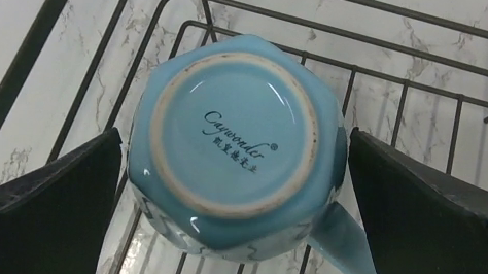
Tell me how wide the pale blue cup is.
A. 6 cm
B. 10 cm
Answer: A
